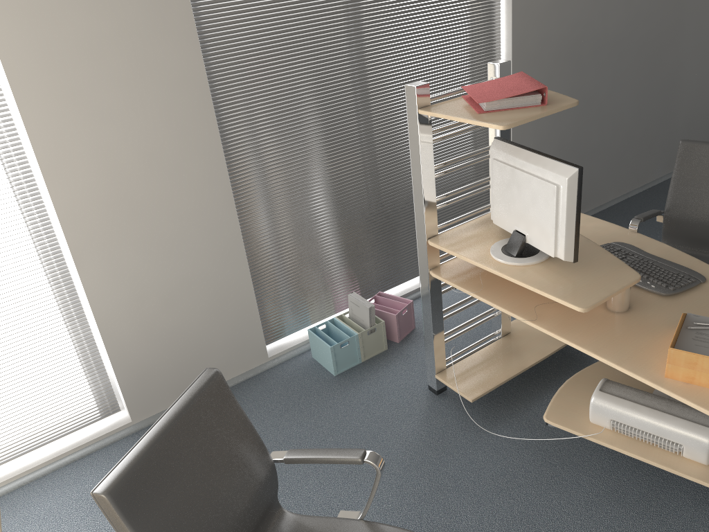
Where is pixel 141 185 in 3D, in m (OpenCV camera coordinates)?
(-0.98, -0.37, 2.81)

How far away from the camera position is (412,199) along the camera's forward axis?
387 centimetres

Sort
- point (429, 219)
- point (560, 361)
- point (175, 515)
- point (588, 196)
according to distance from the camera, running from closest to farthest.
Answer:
point (175, 515)
point (429, 219)
point (560, 361)
point (588, 196)

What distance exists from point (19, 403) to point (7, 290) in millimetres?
575

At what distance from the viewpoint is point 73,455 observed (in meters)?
3.04

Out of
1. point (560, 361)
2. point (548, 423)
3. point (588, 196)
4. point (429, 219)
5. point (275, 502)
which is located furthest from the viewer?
point (588, 196)

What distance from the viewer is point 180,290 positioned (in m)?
3.09

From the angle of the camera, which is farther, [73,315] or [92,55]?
[73,315]

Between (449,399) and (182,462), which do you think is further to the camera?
(449,399)

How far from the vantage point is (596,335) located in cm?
223

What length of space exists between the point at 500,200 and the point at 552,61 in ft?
6.52

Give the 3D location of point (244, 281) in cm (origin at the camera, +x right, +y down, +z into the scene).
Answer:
(-59, 8, 329)

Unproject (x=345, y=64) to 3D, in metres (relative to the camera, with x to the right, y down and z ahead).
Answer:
(-0.05, -1.08, 3.29)

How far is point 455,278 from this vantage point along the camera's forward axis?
2.73 meters

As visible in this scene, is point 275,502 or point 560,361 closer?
point 275,502

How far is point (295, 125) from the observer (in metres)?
3.24

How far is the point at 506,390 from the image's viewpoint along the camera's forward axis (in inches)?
123

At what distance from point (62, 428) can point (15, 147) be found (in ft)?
4.55

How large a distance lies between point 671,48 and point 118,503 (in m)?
5.06

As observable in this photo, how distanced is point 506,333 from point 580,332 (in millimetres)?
1065

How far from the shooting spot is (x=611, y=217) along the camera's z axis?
479 cm

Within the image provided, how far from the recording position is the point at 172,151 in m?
2.84

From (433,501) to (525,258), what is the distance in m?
1.08
